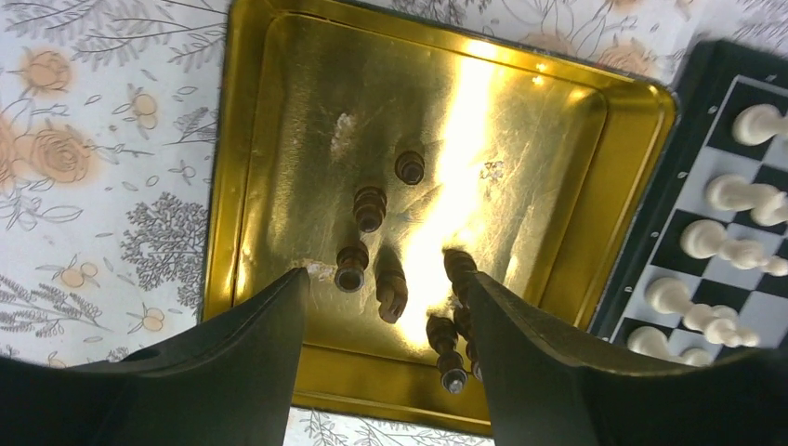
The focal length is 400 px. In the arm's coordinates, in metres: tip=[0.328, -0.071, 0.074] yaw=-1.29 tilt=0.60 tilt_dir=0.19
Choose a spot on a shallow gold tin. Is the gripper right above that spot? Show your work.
Shallow gold tin: at (360, 84)
Where the gripper would land: (384, 230)
Offset right in the image ≈ -0.011 m
Offset up in the image ≈ 0.073 m
Image right, in the arm's axes = (cos(yaw), sin(yaw)) = (cos(-1.29), sin(-1.29)) = (0.277, -0.961)
Image up, in the arm's axes = (-sin(yaw), cos(yaw)) = (0.961, 0.277)
Move = offset right · image right + offset up · image up = -0.011 · (0.277, -0.961) + 0.073 · (0.961, 0.277) = (0.067, 0.031) m
Target = tip + move = (0.328, -0.071) + (0.067, 0.031) = (0.395, -0.040) m
Distance to move = √(0.067² + 0.031²) = 0.074 m
Lined up (within 0.02 m)? 0.074 ≥ 0.02, so no
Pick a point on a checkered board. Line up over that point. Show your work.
Checkered board: at (734, 78)
Where the gripper would land: (384, 230)
Offset right in the image ≈ 0.160 m
Offset up in the image ≈ 0.076 m
Image right, in the arm's axes = (cos(yaw), sin(yaw)) = (cos(-1.29), sin(-1.29)) = (0.277, -0.961)
Image up, in the arm's axes = (-sin(yaw), cos(yaw)) = (0.961, 0.277)
Move = offset right · image right + offset up · image up = 0.160 · (0.277, -0.961) + 0.076 · (0.961, 0.277) = (0.117, -0.133) m
Target = tip + move = (0.328, -0.071) + (0.117, -0.133) = (0.445, -0.204) m
Distance to move = √(0.117² + (-0.133)²) = 0.177 m
Lined up already (within 0.02 m)? 0.177 ≥ 0.02, so no
